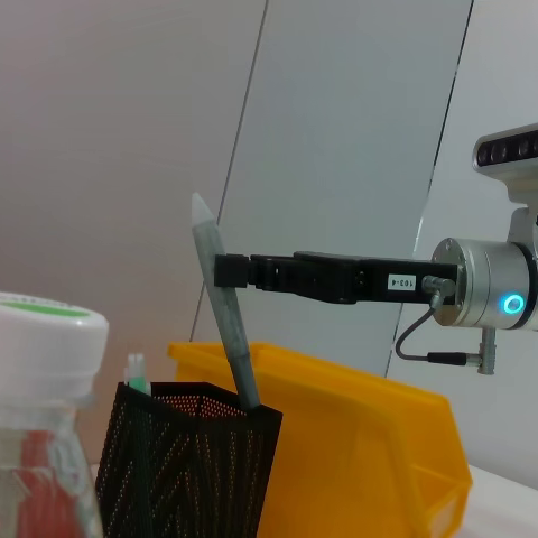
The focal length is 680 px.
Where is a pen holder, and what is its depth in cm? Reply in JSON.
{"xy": [184, 471], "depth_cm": 36.2}
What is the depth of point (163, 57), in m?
0.552
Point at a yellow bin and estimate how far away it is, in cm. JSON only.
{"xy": [371, 464], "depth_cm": 44.5}
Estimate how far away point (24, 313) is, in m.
0.142
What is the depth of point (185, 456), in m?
0.362
